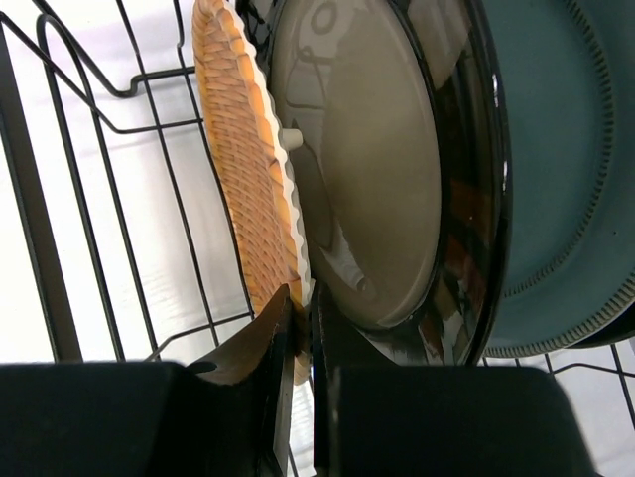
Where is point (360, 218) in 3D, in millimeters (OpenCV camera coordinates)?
(17, -9, 159)

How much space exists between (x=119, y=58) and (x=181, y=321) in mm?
188

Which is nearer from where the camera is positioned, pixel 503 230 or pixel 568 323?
pixel 503 230

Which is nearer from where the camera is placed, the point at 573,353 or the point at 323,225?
the point at 323,225

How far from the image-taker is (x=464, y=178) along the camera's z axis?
9.7 centimetres

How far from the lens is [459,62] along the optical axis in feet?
0.289

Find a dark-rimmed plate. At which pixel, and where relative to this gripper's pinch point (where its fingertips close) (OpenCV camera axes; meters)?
(366, 169), offset (0.023, -0.046, -0.001)

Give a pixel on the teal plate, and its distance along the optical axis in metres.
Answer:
(566, 149), 0.148 metres

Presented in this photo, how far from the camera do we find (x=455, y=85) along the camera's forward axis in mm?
92

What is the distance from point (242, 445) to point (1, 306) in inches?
10.13

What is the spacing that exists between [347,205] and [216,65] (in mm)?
90

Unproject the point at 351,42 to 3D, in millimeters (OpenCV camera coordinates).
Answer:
(11, -71, 139)

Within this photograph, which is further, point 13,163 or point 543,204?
point 543,204

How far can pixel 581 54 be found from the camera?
0.460ft

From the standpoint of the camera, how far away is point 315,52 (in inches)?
6.40

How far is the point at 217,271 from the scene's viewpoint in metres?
0.273

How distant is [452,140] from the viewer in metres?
0.099

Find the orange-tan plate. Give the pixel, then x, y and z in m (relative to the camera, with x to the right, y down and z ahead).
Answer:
(243,159), at (-0.037, -0.040, 0.190)

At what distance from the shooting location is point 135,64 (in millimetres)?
274

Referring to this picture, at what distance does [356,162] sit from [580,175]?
85 millimetres
